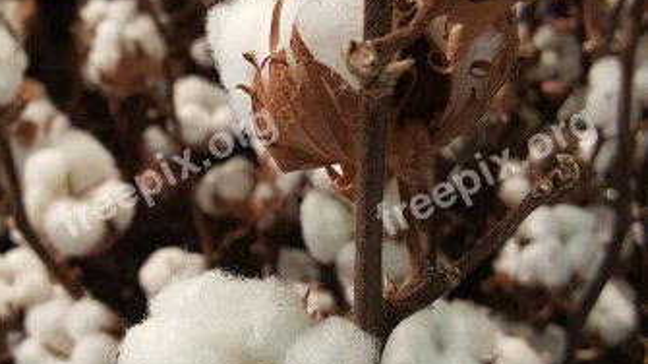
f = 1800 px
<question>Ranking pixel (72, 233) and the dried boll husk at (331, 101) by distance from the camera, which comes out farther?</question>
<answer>pixel (72, 233)</answer>
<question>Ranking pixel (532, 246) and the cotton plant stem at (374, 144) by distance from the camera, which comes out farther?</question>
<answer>pixel (532, 246)</answer>
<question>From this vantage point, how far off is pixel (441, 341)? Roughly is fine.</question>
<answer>around 72 centimeters</answer>
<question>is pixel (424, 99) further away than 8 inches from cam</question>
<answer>yes</answer>
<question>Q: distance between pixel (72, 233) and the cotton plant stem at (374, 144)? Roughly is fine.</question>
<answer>around 44 centimeters</answer>
